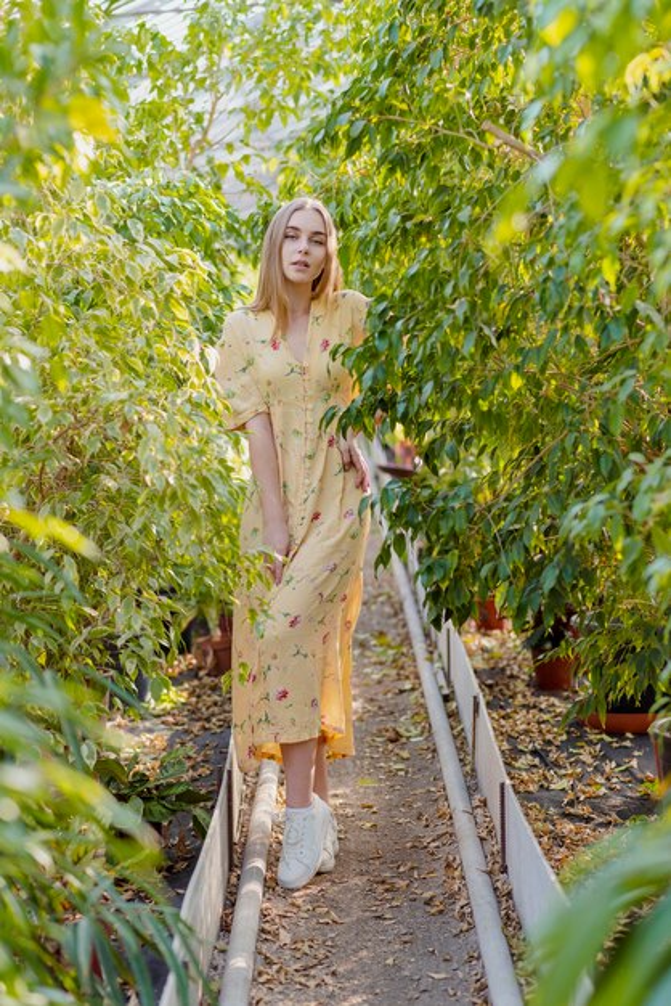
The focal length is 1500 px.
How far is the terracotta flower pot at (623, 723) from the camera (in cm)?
555.9
